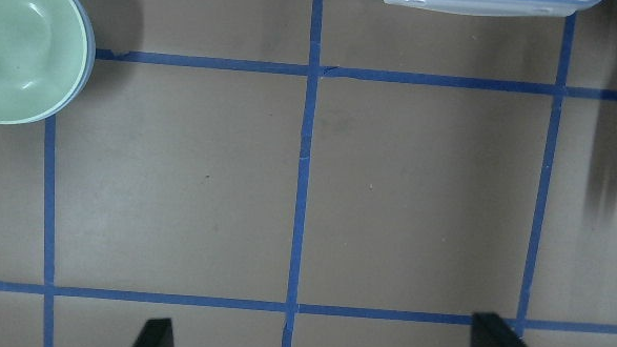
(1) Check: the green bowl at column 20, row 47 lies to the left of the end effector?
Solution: yes
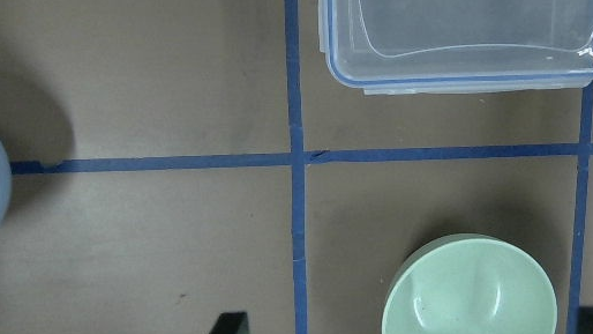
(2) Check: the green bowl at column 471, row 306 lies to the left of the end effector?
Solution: no
